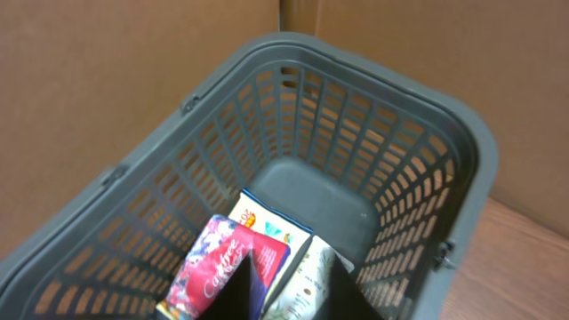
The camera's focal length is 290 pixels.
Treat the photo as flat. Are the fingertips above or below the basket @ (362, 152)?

below

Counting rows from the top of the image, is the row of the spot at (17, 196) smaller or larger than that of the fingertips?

smaller

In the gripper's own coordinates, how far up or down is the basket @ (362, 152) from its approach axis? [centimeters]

down 10.8

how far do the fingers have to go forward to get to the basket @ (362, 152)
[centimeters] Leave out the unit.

32.7

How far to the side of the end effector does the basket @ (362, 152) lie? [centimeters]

right 11.5

